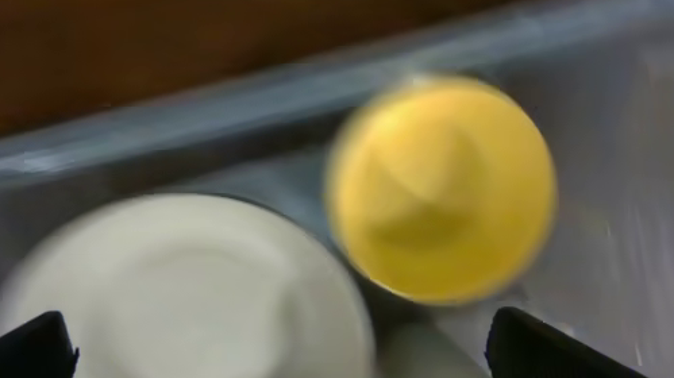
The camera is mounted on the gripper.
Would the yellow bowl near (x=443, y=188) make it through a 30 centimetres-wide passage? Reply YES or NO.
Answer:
YES
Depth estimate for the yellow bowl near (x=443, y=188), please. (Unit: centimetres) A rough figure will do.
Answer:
28
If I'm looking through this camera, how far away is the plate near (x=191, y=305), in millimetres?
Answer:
282
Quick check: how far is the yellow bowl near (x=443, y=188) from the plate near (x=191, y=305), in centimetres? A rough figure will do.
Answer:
18
